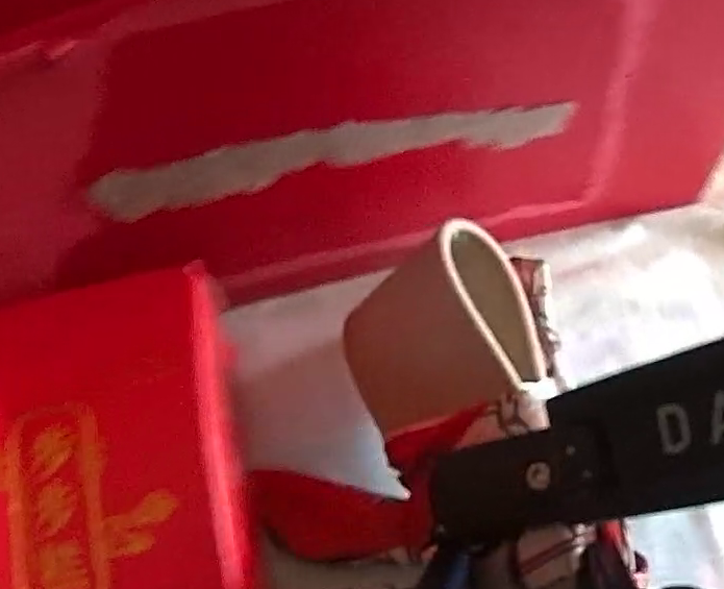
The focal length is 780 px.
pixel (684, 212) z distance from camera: 24.0 centimetres
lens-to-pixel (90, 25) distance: 13.1 centimetres
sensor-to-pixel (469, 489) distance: 11.4 centimetres
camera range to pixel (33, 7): 12.3 centimetres
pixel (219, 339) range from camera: 19.7 centimetres
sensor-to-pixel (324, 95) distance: 16.3 centimetres
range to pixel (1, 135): 14.5 centimetres
